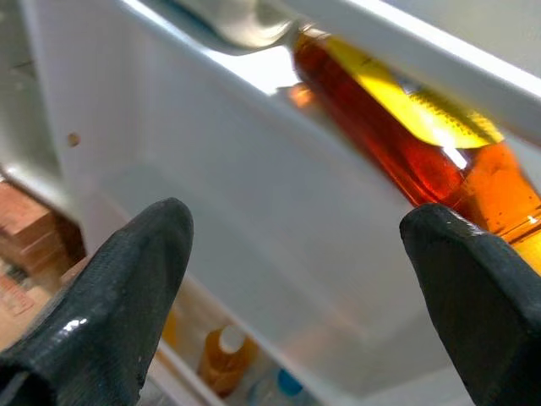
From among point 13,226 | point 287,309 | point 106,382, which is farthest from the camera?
point 13,226

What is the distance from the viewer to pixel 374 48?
0.366ft

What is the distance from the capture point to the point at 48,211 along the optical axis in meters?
0.80

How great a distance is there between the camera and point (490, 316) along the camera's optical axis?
0.07 m

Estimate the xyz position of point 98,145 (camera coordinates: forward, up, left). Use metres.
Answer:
(0.326, 0.052, 0.161)

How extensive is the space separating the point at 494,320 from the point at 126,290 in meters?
0.07

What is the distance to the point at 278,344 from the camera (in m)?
0.30

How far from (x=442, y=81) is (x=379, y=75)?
0.03 m

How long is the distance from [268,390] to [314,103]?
378mm

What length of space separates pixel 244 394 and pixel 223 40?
44.2 cm

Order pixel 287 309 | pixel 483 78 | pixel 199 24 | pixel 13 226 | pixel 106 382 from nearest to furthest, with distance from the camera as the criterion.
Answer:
pixel 106 382 → pixel 483 78 → pixel 199 24 → pixel 287 309 → pixel 13 226

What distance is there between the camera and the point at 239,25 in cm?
15.2

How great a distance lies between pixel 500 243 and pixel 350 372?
0.26 meters

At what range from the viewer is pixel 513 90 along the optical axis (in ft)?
0.30

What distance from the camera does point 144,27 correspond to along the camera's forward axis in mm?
178

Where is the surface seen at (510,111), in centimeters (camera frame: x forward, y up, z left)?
(9.6, 2.5, -6.9)

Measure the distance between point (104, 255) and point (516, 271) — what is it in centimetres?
7.8

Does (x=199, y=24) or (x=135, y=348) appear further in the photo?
(x=199, y=24)

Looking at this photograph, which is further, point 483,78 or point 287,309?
point 287,309

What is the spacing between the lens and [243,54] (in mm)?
158

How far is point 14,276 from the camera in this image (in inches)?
34.52

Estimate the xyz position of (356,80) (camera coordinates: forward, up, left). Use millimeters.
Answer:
(127, 44, -33)

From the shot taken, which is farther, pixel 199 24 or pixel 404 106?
pixel 199 24
